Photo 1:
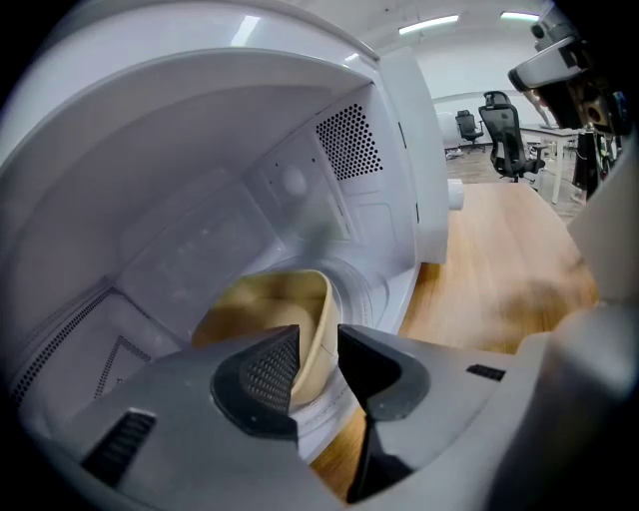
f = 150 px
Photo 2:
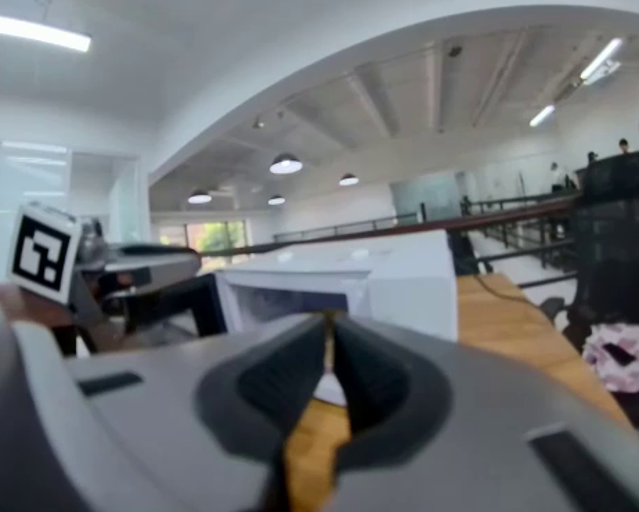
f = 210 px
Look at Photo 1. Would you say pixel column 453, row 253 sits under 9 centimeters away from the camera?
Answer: nope
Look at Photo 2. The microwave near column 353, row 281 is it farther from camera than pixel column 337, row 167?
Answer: nope
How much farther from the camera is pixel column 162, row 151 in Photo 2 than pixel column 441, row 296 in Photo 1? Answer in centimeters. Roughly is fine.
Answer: 198 centimeters
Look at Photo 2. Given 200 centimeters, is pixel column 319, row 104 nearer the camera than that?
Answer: nope
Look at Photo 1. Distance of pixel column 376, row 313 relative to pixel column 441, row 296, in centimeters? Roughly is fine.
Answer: ~10 centimeters
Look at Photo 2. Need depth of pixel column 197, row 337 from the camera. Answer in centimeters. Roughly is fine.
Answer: ~38 centimeters
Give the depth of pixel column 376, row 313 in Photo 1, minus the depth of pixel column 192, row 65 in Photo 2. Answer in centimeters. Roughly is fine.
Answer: -154 centimeters
